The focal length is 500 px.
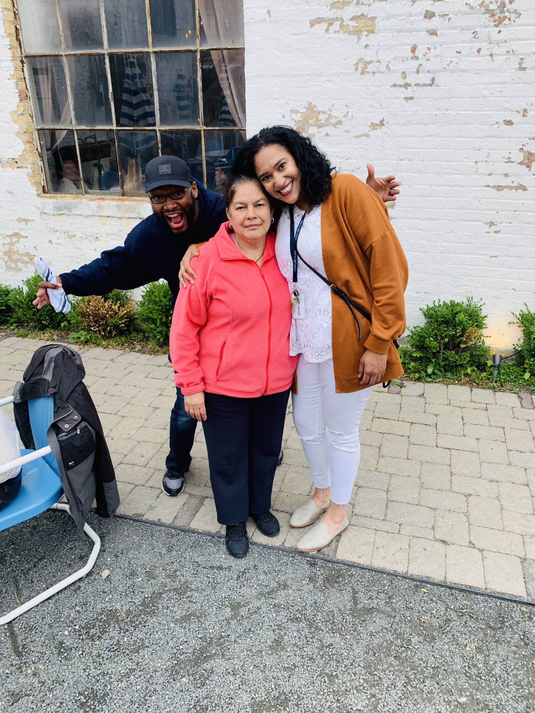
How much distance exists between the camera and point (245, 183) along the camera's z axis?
200cm

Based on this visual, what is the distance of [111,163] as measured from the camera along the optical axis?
5.32m

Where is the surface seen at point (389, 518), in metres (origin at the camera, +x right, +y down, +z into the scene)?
(0.70, 0.93, 2.88)

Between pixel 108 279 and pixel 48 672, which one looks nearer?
pixel 48 672

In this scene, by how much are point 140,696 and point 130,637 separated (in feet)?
0.88

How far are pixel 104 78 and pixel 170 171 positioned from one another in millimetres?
3536

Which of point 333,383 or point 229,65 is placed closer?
point 333,383

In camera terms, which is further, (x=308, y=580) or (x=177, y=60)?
(x=177, y=60)

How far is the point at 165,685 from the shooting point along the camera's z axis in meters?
2.02

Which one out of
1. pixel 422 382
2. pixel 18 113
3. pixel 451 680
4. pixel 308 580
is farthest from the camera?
pixel 18 113

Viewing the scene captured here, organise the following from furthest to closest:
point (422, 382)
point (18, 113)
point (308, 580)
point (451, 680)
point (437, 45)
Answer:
point (18, 113) > point (422, 382) > point (437, 45) > point (308, 580) > point (451, 680)

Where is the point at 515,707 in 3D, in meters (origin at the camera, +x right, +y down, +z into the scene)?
(0.95, 1.35, 1.92)

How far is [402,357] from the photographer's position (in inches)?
181

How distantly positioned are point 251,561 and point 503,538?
1.36 m

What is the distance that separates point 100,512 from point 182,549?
19.8 inches

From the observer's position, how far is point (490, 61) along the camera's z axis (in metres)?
3.72

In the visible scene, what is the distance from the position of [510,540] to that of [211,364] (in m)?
1.88

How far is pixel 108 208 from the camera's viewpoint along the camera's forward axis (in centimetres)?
523

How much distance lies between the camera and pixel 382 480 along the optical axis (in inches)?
126

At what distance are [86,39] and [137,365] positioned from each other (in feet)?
10.7

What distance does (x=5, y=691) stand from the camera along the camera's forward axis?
202 cm

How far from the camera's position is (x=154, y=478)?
3.28 metres

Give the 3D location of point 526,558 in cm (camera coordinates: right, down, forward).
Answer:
(133, 104, 258)
